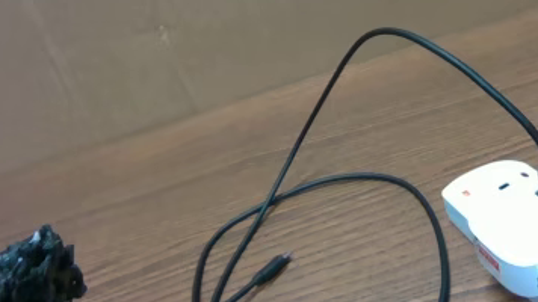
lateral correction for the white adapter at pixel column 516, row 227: right
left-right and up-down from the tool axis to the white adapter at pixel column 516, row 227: right: 10.5 centimeters, down: 10.9 centimeters
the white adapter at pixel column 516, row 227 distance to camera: 26.1 centimeters
